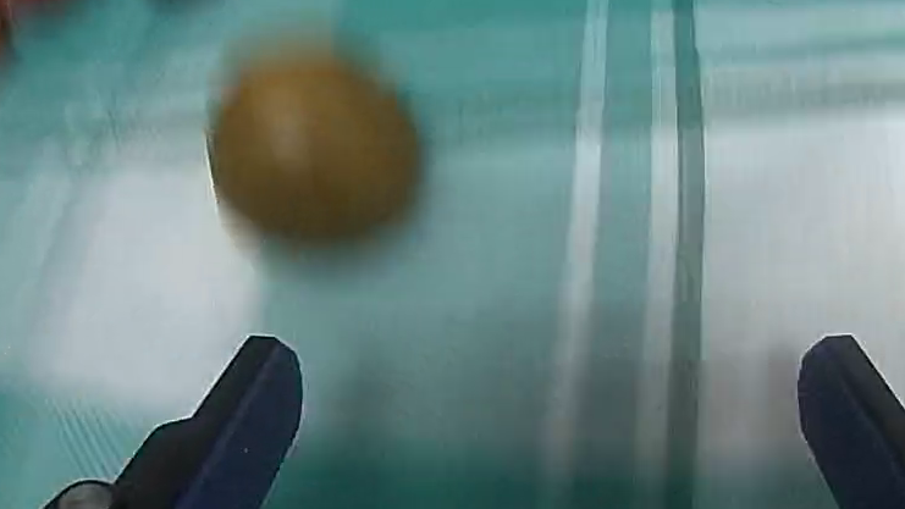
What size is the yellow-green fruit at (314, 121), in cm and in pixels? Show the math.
Physical size ≈ 4.0 cm
Opposite edges: (314, 46), (314, 242)
Size in the image = 242 − 46 = 196 px
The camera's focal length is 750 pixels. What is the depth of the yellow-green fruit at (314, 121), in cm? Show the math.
Distance from the camera = focal length × physical size / size in the image = 750 × 4.0 / 196 = 15.3 cm
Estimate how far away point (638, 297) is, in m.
0.146
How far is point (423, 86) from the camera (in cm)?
19.2
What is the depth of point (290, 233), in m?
0.149
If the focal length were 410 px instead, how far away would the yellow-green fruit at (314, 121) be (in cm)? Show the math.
Distance from the camera = focal length × physical size / size in the image = 410 × 4.0 / 196 = 8.4 cm
